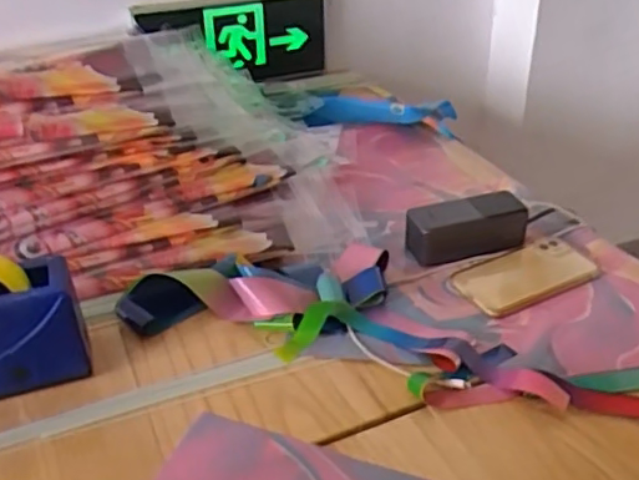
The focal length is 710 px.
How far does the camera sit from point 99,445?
579mm

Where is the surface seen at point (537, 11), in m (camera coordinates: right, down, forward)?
(0.452, -0.473, 1.465)

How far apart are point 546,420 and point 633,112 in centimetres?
117.9

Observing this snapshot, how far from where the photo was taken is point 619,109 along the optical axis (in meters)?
1.569

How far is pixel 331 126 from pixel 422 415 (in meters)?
0.568

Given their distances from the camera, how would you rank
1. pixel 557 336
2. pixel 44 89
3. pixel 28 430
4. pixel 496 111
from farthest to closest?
pixel 496 111
pixel 44 89
pixel 557 336
pixel 28 430

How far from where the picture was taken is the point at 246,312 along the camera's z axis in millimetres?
712

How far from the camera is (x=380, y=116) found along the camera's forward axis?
3.475 feet

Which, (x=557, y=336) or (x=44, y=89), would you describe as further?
(x=44, y=89)

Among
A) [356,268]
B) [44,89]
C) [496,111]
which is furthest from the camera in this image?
[496,111]

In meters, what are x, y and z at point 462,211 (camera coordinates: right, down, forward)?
(0.156, -0.031, 0.773)

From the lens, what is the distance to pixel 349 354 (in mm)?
671

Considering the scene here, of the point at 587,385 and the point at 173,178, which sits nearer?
the point at 587,385

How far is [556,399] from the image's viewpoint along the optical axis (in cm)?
60.5

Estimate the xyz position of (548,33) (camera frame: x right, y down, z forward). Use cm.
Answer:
(47.9, -43.3, 147.9)

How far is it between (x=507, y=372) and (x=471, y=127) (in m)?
1.073

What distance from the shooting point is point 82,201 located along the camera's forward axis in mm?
795

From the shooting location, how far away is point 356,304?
714 mm

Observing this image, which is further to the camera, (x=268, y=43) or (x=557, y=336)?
(x=268, y=43)

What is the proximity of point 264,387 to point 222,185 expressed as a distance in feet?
0.933

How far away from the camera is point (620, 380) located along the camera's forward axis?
629 millimetres

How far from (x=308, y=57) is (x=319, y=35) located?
47mm

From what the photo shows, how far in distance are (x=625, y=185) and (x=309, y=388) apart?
1240 millimetres
